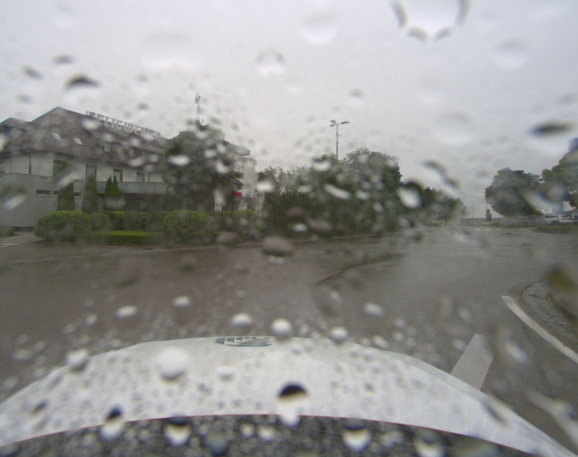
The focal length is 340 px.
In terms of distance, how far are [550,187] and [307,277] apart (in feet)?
89.5

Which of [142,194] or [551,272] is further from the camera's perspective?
[142,194]

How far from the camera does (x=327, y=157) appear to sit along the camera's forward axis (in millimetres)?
29699

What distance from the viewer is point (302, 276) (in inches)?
306

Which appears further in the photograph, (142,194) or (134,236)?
(142,194)

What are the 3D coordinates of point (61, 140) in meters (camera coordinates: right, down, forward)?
(-20.87, -7.91, 28.00)

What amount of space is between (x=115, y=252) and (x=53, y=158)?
21.3 m

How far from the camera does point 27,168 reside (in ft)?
82.5

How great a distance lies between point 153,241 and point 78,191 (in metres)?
13.7

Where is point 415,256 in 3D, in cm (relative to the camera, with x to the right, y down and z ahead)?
(387, 86, 1157)

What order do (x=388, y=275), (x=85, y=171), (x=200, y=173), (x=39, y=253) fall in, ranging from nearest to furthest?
(x=388, y=275), (x=39, y=253), (x=200, y=173), (x=85, y=171)

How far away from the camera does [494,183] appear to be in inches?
2246

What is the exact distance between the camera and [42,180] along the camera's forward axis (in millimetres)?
21401

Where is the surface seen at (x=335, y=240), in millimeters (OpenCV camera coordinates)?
(3035, 759, 24508)

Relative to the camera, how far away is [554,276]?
824 cm

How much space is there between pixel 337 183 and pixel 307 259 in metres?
18.7

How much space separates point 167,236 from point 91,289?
10.3m

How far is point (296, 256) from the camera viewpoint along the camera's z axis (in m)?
11.5

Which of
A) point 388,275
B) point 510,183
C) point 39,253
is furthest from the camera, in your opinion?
point 510,183

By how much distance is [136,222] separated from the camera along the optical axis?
1779cm

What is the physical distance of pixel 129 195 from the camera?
28.3 m

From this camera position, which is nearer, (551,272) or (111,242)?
(551,272)

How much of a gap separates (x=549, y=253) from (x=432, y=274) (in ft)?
20.9
